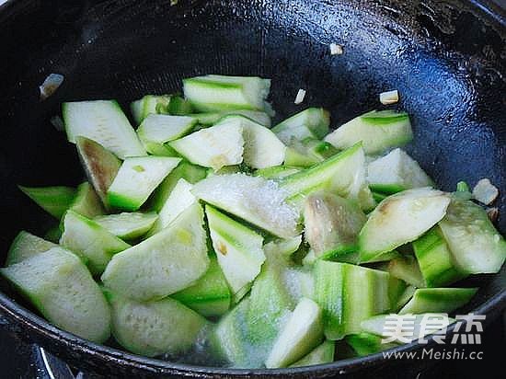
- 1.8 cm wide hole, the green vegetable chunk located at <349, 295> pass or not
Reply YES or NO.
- NO
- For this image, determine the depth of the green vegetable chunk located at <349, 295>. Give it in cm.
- 52.0 cm
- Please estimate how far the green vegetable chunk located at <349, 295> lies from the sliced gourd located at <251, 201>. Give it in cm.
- 7.4 cm
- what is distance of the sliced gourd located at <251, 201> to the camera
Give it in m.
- 0.557 m
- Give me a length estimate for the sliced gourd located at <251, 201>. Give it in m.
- 0.053 m
